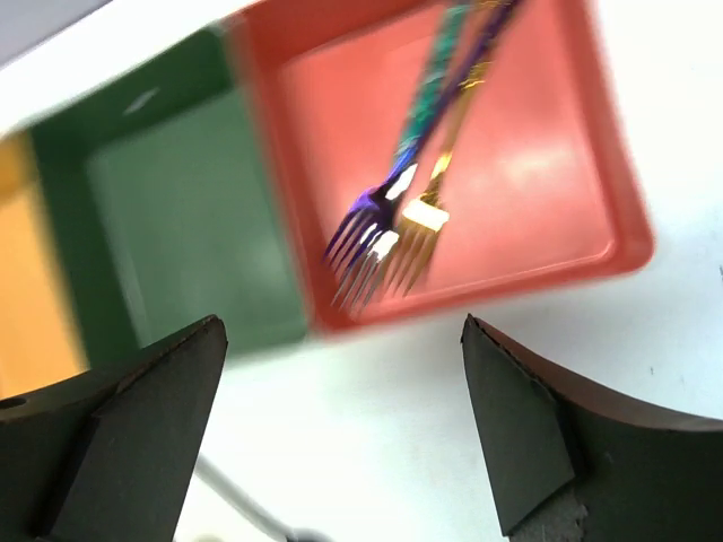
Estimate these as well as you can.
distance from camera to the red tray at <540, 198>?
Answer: around 11.0 in
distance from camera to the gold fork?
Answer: around 11.9 in
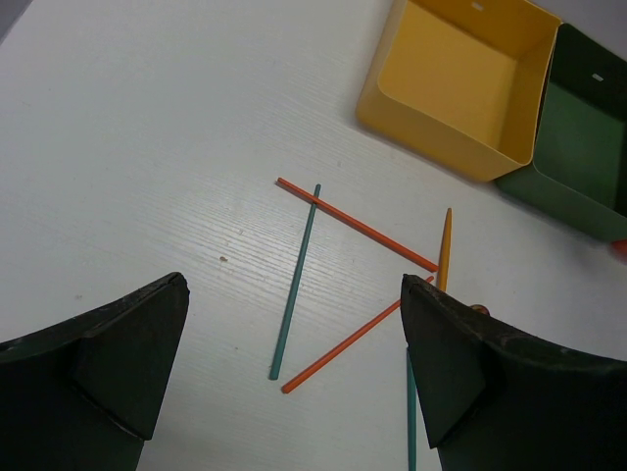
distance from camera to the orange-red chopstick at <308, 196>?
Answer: around 14.7 in
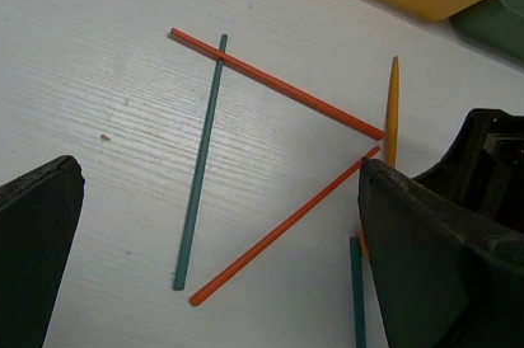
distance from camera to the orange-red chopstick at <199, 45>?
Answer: around 14.7 in
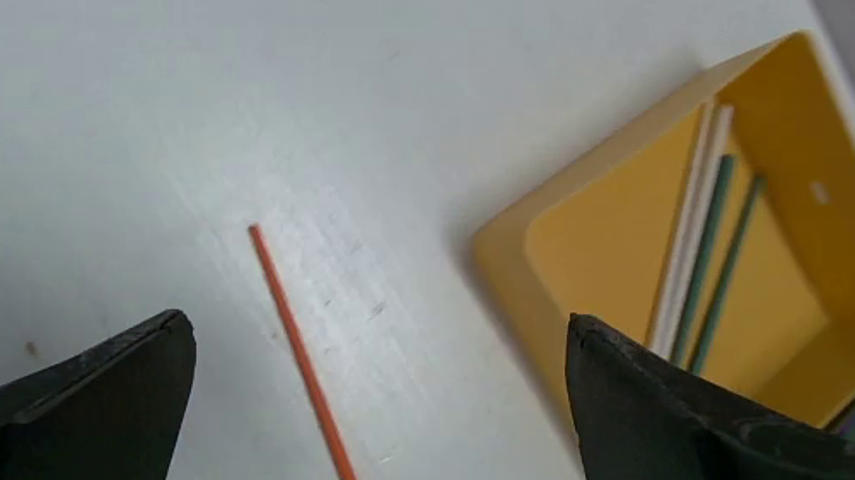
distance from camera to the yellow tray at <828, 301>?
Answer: around 16.5 in
